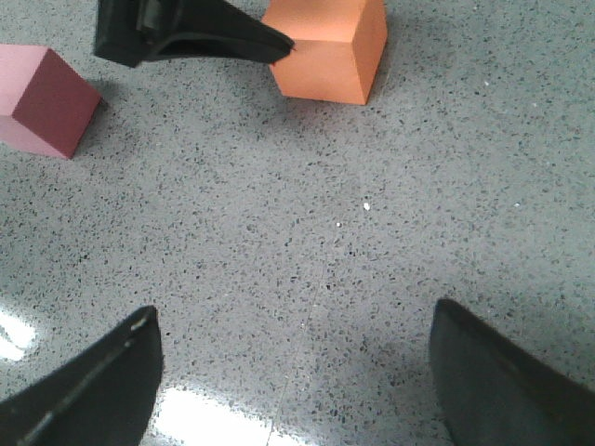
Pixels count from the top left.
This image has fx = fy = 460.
The range from the camera to the point at x=223, y=325 is 0.275 m.
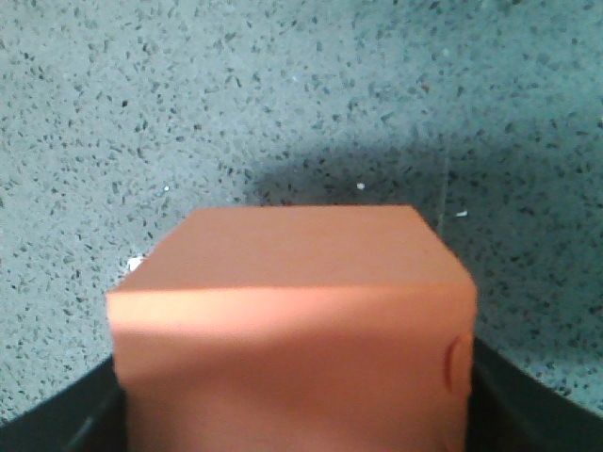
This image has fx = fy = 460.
The range from the camera to the point at x=168, y=377 is 0.075 m.
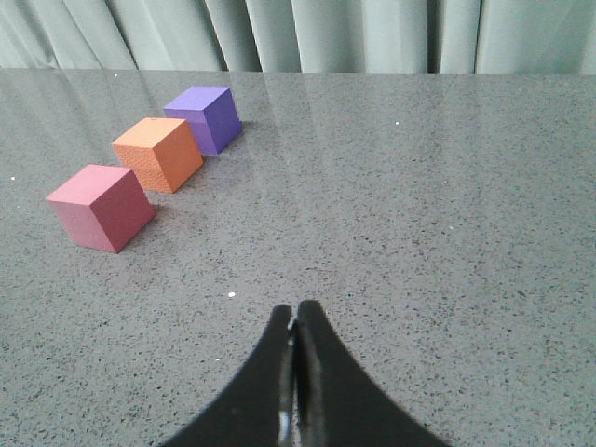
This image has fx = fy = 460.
The range from the camera to the point at x=226, y=371 is 0.314 m.
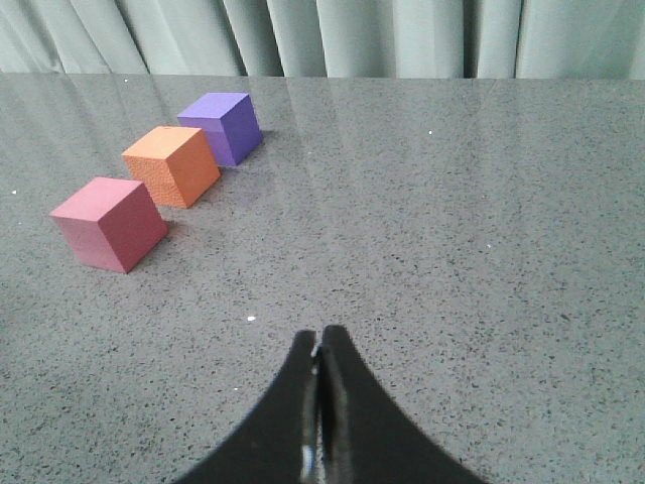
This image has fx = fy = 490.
The range from the camera to the point at x=177, y=74 is 0.871 m.
